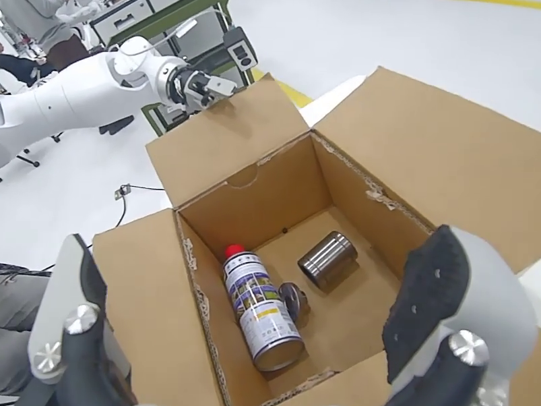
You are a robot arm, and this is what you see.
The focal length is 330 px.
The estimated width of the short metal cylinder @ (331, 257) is 74 millimetres.
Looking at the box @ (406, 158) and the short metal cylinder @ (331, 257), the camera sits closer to the box.
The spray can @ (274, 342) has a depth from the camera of 362 millimetres.
